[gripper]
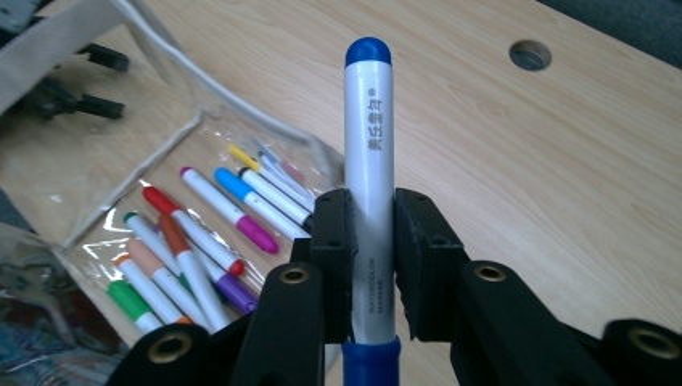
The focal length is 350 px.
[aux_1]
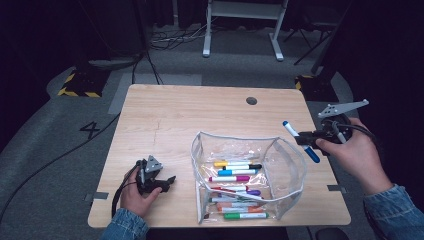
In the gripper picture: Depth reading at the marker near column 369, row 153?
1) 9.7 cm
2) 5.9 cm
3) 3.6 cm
1)
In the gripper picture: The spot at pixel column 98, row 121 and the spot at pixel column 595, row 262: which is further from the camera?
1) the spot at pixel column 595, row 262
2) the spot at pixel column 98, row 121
2)
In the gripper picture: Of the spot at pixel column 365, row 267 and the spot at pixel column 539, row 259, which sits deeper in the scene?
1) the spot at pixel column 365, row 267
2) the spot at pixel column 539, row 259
2)
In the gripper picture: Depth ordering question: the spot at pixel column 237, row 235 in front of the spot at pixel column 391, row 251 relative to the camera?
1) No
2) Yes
1)
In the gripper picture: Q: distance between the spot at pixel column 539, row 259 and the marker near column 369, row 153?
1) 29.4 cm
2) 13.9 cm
1)
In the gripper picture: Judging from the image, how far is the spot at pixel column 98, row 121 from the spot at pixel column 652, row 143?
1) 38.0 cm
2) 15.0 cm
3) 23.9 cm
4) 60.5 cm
4)
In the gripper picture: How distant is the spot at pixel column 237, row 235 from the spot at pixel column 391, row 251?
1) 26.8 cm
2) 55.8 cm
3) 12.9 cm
1)
